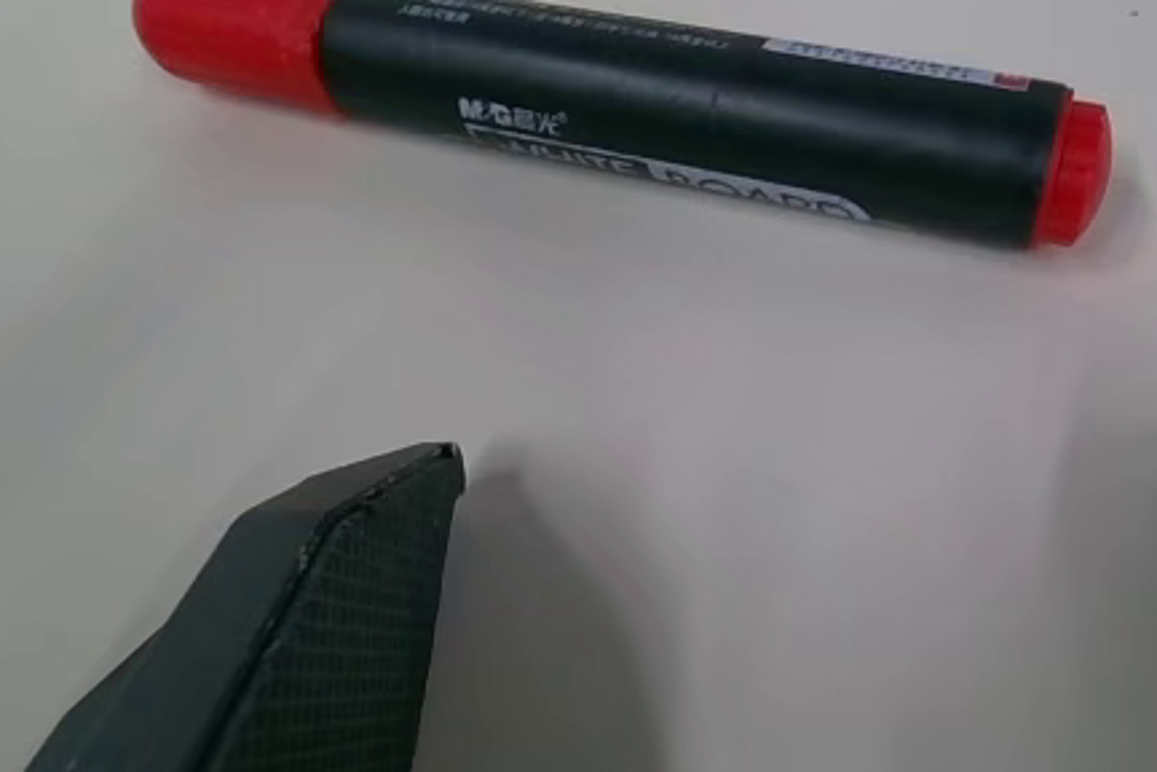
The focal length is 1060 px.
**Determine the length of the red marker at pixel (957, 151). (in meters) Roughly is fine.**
Probably 0.11 meters.

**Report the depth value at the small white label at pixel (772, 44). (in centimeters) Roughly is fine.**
I'd say 11 centimeters.

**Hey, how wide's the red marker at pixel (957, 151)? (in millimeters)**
Probably around 17 millimeters.

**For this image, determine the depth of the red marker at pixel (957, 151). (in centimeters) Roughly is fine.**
Looks like 10 centimeters.

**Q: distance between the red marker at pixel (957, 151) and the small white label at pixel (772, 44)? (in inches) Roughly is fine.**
Close to 1 inch.

